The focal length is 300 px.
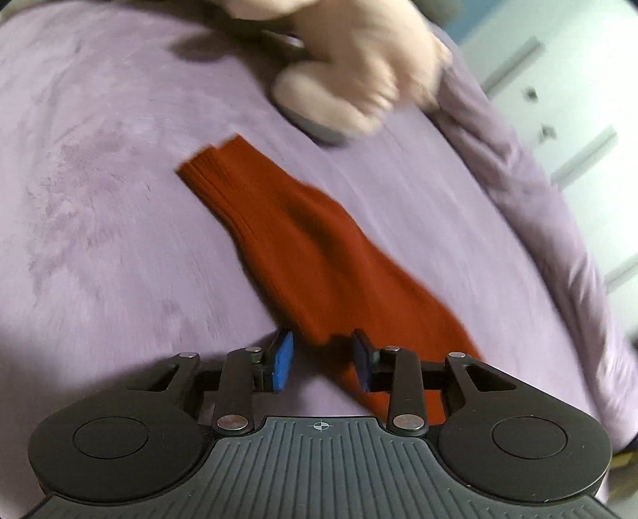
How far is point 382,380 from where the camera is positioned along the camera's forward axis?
10.2 cm

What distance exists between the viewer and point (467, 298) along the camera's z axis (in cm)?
29.9

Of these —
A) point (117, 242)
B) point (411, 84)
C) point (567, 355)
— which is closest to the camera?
point (117, 242)

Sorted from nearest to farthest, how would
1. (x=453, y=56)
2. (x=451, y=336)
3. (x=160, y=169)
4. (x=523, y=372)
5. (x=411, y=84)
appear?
(x=160, y=169) < (x=451, y=336) < (x=411, y=84) < (x=523, y=372) < (x=453, y=56)

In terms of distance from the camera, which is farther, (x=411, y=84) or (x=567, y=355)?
(x=567, y=355)

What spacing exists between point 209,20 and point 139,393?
0.485 meters

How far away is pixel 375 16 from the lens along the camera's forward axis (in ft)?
0.678

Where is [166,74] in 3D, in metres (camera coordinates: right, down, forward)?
(-0.140, -0.172, 0.205)

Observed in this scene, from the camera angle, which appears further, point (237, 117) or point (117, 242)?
point (237, 117)

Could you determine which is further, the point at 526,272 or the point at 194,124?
the point at 526,272

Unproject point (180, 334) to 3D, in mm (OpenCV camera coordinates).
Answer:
(-66, 33, 127)

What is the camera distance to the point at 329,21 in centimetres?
22.6

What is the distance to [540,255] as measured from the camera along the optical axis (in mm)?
625

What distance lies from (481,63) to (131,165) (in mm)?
2298

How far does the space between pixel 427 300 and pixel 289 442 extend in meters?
0.195

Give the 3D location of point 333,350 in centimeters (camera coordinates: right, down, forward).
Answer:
(0.8, 4.9, 16.2)

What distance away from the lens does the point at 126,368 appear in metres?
0.104

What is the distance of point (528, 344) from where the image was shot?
36.3 cm

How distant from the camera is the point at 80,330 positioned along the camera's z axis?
9.8cm

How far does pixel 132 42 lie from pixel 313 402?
1.203ft

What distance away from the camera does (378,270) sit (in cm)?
20.3

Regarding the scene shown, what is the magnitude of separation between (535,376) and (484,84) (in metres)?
2.051

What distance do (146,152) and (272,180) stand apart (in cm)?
9.0
